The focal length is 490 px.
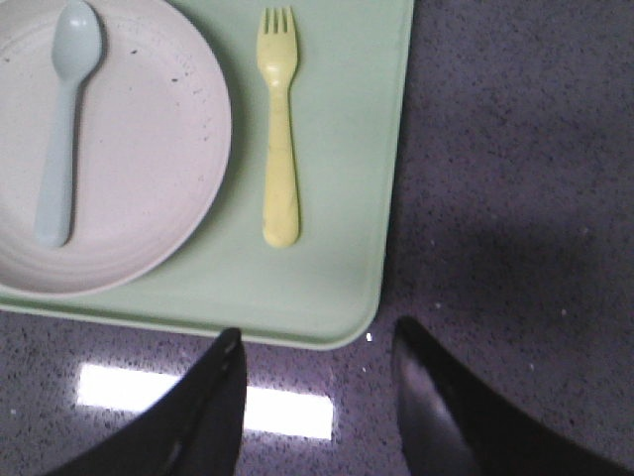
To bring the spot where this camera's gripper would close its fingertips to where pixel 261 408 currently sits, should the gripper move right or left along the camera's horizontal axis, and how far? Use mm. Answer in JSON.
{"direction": "left", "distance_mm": 35}

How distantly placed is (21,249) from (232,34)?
18.9 centimetres

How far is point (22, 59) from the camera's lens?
0.321 m

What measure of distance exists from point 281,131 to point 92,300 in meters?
0.156

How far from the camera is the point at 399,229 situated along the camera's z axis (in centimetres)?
30.3

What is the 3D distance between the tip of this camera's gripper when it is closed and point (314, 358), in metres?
0.185

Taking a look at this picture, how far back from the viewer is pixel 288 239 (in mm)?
299

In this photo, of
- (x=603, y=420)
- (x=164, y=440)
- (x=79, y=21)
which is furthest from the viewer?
(x=79, y=21)

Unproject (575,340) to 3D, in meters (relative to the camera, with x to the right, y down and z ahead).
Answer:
(0.153, 0.067, 0.289)

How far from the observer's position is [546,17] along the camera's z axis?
31.6 cm

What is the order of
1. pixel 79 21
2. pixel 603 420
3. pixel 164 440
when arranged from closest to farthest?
pixel 164 440, pixel 603 420, pixel 79 21

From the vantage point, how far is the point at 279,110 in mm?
309

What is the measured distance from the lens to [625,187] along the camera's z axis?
0.980ft

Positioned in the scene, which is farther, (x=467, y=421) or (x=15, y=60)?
(x=15, y=60)

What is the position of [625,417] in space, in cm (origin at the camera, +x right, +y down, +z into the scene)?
(17.9, 11.0, 28.2)

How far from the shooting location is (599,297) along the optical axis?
29.1cm

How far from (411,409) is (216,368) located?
0.130 ft

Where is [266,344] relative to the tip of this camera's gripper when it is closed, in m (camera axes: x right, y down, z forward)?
(-0.032, 0.040, 0.182)

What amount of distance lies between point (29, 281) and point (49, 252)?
0.023 metres

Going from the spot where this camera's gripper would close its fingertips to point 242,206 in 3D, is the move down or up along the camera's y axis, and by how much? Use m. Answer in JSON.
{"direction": "up", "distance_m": 0.044}

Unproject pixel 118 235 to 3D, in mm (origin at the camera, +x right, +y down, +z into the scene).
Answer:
(-121, 6, 303)

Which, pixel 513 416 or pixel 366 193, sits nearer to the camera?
pixel 513 416

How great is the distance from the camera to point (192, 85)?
1.023 ft

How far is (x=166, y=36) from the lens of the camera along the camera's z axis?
31.2cm

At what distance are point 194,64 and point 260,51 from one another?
0.042 m

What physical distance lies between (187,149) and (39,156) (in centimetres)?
9.5

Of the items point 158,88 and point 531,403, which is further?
point 158,88
